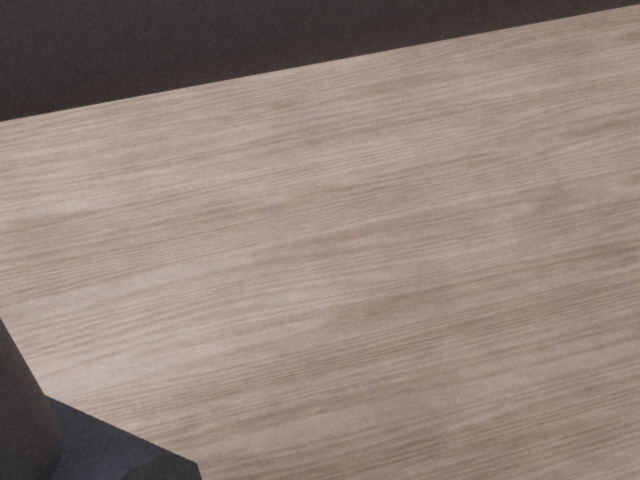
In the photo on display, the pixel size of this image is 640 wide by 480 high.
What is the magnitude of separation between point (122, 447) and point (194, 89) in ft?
1.46

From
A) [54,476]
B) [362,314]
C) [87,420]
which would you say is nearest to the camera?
[54,476]

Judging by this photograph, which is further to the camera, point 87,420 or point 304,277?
point 304,277

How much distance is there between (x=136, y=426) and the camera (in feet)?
2.14

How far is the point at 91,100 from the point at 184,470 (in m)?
0.16

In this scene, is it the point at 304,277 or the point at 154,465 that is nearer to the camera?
the point at 154,465

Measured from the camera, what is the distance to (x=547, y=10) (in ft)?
1.36

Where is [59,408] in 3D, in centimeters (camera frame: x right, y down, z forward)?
(-8.0, 5.2, 46.6)

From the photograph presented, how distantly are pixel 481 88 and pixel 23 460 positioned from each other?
0.51 meters

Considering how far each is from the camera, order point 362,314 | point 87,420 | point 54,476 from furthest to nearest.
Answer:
point 362,314 > point 87,420 > point 54,476

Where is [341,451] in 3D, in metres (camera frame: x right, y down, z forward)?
(0.009, 0.089, 0.639)

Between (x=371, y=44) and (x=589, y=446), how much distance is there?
309 millimetres

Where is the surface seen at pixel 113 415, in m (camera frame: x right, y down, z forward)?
(-0.089, 0.076, 0.656)

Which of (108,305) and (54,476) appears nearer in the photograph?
(54,476)

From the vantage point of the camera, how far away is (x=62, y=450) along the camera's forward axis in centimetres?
44.1

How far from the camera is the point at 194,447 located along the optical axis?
64.1 cm

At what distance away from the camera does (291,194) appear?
78.6cm

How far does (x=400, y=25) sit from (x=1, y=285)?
1.297 feet

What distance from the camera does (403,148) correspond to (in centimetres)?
82.0

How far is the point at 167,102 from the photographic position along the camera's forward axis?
2.809 ft

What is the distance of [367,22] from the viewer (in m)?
0.37

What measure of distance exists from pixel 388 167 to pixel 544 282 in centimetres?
12.0

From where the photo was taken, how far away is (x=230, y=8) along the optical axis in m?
0.34
